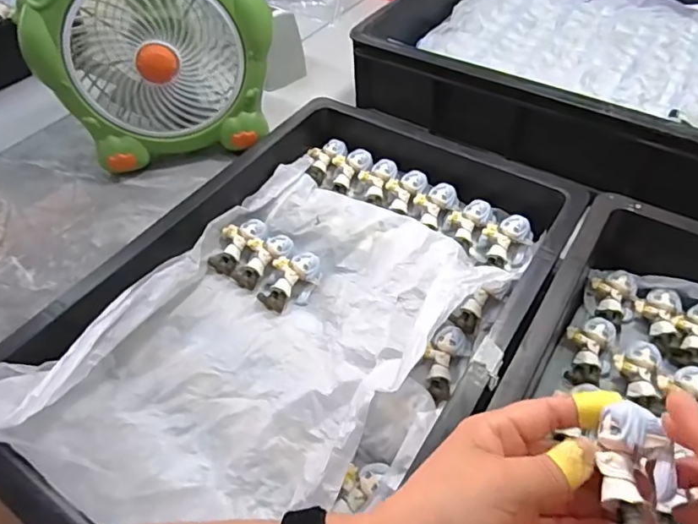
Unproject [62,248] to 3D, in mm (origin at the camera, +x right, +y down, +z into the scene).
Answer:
(-324, -17, 604)

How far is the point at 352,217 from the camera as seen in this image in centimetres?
50.0

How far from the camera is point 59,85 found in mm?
553

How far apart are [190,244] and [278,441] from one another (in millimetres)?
197

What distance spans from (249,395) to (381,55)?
1.335ft

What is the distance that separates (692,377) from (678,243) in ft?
0.464

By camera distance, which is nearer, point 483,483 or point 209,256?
point 483,483

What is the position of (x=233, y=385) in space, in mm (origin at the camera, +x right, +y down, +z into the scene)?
(-89, 95, 419)

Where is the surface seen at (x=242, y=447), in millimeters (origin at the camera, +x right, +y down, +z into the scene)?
(-75, 129, 382)

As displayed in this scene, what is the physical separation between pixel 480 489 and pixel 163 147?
55.8cm

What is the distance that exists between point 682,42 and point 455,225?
444 millimetres

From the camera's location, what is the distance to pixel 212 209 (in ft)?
1.614

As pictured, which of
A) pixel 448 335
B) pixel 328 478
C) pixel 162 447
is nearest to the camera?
pixel 328 478

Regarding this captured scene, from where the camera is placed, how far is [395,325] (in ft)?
1.338

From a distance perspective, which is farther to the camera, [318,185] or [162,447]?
[318,185]

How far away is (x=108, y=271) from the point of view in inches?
17.15

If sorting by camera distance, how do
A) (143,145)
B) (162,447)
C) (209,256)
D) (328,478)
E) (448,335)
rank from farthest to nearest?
(143,145), (209,256), (448,335), (162,447), (328,478)

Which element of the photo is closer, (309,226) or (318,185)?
(309,226)

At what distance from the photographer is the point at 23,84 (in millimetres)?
892

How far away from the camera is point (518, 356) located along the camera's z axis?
36.0 centimetres

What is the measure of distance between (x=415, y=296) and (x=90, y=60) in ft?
1.543

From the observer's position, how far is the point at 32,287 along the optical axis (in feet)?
1.838

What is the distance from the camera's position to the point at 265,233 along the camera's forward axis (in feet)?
1.648
